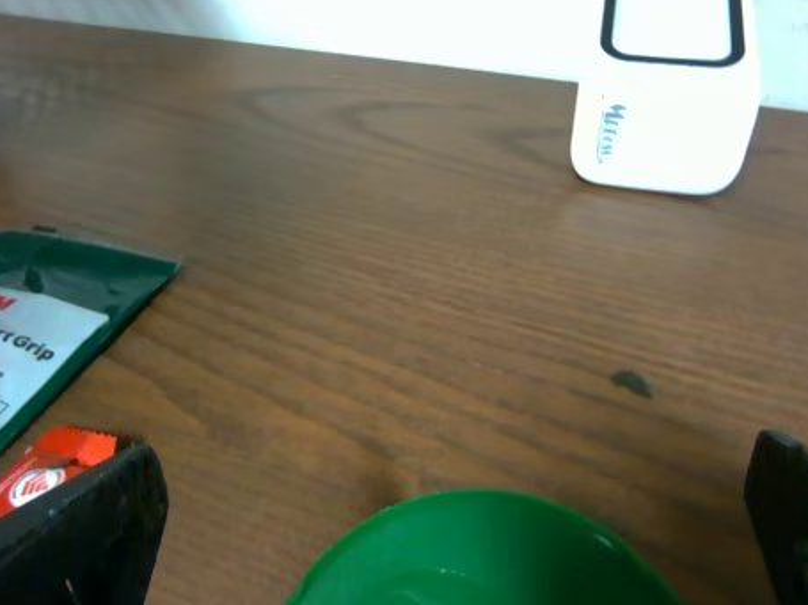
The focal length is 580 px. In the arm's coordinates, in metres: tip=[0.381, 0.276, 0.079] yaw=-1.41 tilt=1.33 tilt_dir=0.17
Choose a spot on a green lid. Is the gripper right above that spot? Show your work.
Green lid: pixel (476, 545)
Where the gripper would land: (444, 494)
Gap right in the image ≈ 0.005 m
Gap up in the image ≈ -0.007 m
Image right, in the arm's axes = (cos(yaw), sin(yaw)) = (cos(-1.41), sin(-1.41)) = (0.160, -0.987)
Image up, in the arm's axes = (-sin(yaw), cos(yaw)) = (0.987, 0.160)
Move = gap right × image right + gap up × image up = 0.005 × (0.160, -0.987) + (-0.007) × (0.987, 0.160) = (-0.006, -0.006) m
Goal = tip + move = (0.381, 0.276) + (-0.006, -0.006) = (0.375, 0.270) m
Length of the move = √((-0.006)² + (-0.006)²) = 0.008 m
Lined up (within 0.02 m)? 0.008 < 0.02, so yes
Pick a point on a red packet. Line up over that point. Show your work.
Red packet: pixel (73, 447)
Where the gripper would land: (444, 494)
Gap right in the image ≈ -0.127 m
Gap up in the image ≈ 0.061 m
Image right, in the arm's axes = (cos(yaw), sin(yaw)) = (cos(-1.41), sin(-1.41)) = (0.160, -0.987)
Image up, in the arm's axes = (-sin(yaw), cos(yaw)) = (0.987, 0.160)
Move = gap right × image right + gap up × image up = -0.127 × (0.160, -0.987) + 0.061 × (0.987, 0.160) = (0.040, 0.135) m
Goal = tip + move = (0.381, 0.276) + (0.040, 0.135) = (0.421, 0.411) m
Length of the move = √(0.040² + 0.135²) = 0.141 m
Already lined up (within 0.02 m)? 0.141 ≥ 0.02, so no
